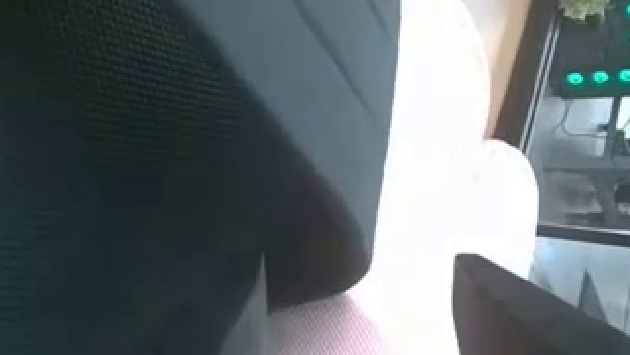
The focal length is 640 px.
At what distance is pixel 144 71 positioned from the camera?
82mm

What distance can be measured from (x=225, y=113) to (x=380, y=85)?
0.138 feet

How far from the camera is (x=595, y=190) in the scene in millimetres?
3272

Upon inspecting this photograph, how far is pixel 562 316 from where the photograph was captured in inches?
2.97

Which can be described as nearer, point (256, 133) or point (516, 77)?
point (256, 133)

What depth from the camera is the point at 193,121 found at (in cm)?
8.8

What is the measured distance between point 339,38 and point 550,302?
56mm

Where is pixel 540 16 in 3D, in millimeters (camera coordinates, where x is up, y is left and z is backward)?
(123, -173, -491)

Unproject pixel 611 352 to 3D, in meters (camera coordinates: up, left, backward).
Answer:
(-0.018, -0.031, -0.067)

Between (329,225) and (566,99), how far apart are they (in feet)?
11.13

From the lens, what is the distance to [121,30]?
0.255 feet

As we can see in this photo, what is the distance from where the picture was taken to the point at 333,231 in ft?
0.35

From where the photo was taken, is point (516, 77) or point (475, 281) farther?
point (516, 77)

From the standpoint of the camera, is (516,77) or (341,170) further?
(516,77)

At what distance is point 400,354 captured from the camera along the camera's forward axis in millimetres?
132

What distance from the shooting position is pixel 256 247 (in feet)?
0.34
